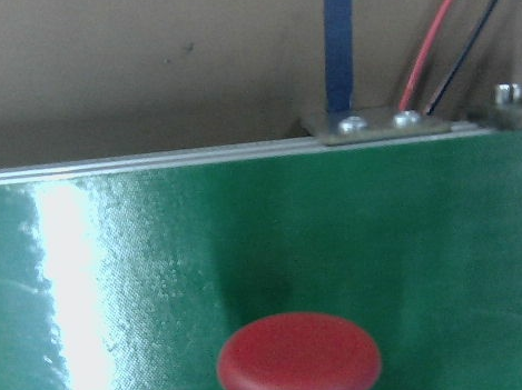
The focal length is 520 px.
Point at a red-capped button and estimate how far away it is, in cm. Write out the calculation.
Position in the image: (297, 365)
Edges: (218, 365), (381, 365)
Apparent span = 381 - 218 = 163 px
Physical span: about 4.0 cm
Depth = focal length * physical span / apparent span = 520 * 4.0 / 163 = 12.8 cm
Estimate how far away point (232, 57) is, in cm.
19.4
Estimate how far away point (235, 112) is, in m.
0.201
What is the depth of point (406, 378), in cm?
16.1
